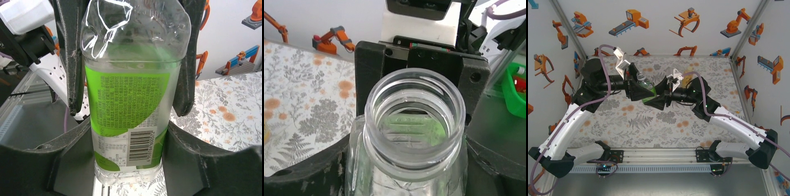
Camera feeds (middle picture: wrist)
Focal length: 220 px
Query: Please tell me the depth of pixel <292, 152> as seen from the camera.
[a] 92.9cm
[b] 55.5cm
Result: b
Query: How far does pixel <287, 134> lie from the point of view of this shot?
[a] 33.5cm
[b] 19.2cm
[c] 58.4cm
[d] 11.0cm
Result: c
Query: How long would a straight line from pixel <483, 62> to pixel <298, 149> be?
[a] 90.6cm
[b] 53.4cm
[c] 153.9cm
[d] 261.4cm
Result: b
